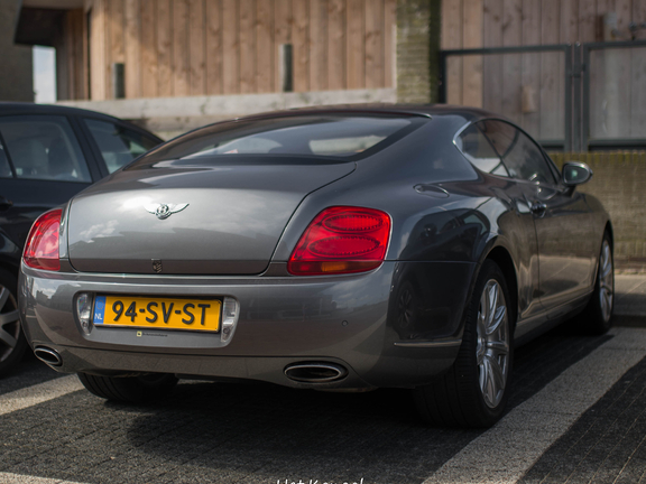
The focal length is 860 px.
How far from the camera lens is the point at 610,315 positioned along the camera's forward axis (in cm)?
613

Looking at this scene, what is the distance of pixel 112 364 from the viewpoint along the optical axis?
130 inches

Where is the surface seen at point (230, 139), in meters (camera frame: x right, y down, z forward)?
(-0.44, -0.49, 4.08)

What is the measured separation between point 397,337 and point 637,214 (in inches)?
249

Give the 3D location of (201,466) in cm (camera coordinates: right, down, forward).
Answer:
(-45, 84, 320)

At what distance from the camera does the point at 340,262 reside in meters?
3.07

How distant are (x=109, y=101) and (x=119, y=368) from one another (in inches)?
347

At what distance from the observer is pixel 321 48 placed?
12937 mm

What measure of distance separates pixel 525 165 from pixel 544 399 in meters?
1.41

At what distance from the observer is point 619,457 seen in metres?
3.25

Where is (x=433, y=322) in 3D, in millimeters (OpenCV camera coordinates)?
(416, 302, 3248)

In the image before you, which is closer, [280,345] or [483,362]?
[280,345]

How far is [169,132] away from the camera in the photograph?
11086 millimetres

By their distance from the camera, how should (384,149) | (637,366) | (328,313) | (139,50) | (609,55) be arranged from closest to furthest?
(328,313) < (384,149) < (637,366) < (609,55) < (139,50)

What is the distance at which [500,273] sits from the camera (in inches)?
151

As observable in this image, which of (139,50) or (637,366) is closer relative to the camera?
(637,366)

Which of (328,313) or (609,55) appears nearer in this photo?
(328,313)

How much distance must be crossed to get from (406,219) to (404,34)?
7.06 metres

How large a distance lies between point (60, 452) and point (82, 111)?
2876 mm

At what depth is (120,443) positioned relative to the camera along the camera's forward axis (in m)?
3.53

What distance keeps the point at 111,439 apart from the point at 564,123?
7.36 metres

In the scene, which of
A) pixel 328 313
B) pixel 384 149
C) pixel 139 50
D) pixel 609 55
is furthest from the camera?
pixel 139 50

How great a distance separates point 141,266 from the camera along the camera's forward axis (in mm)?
3218
